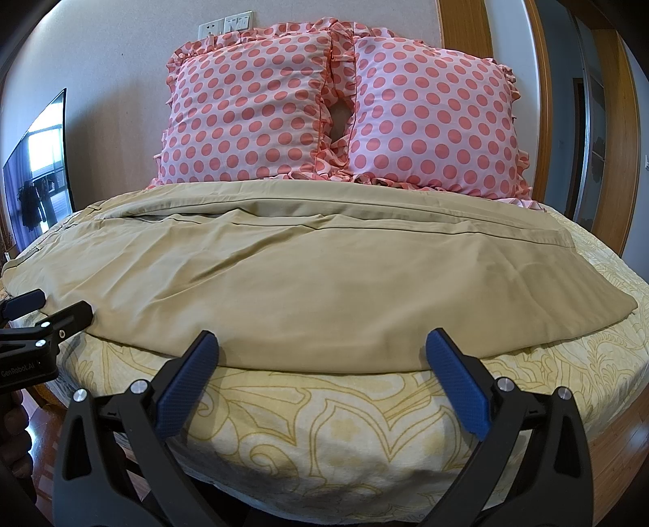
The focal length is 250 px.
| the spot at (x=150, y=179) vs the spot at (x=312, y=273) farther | The spot at (x=150, y=179). |
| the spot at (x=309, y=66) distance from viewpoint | 42.0 cm. |
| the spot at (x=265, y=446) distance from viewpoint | 7.2 cm. |
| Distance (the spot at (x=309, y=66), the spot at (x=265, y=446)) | 61.3 cm. |
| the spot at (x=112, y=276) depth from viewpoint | 15.9 cm. |
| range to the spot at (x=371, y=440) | 7.4 cm. |
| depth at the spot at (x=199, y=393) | 8.2 cm. |
